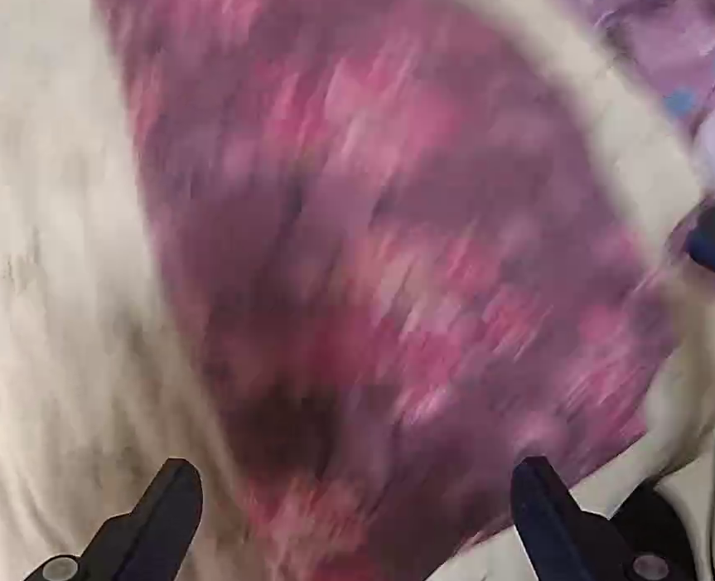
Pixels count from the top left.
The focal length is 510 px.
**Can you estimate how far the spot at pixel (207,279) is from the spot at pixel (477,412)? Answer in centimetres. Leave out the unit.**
12.0

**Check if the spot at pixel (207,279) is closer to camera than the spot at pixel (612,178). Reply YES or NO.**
YES

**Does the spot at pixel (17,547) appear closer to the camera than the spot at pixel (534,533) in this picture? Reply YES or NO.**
NO

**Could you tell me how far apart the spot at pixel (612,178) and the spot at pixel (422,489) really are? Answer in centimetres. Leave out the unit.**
24.9

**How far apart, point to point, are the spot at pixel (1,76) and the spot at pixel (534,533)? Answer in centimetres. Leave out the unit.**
28.0

